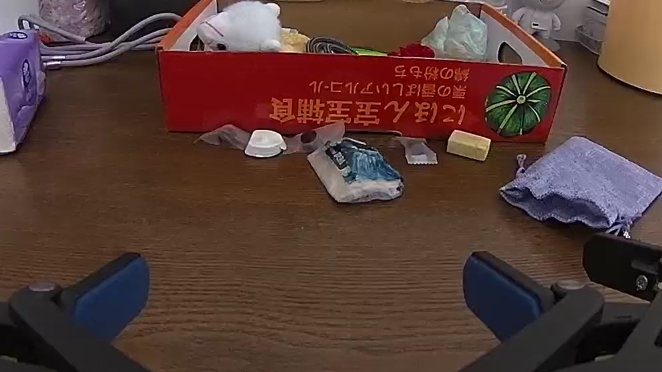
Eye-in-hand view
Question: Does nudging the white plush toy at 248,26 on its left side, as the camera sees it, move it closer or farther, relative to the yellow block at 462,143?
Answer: closer

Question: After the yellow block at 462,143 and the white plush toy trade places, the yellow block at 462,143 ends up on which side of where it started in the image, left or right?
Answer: left

